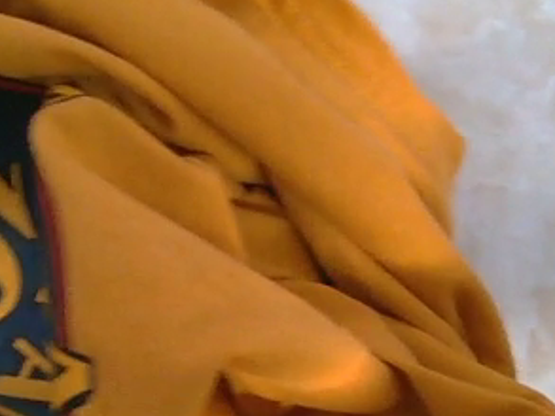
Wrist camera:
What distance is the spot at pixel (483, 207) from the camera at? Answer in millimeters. 310 millimeters
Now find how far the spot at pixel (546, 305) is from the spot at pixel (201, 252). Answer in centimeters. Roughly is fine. 20 centimeters
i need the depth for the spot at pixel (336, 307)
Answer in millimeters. 184 millimeters
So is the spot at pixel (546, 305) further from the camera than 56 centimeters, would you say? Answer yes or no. no
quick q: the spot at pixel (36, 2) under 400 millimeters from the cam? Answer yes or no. yes
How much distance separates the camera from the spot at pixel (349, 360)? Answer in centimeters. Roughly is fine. 16 centimeters
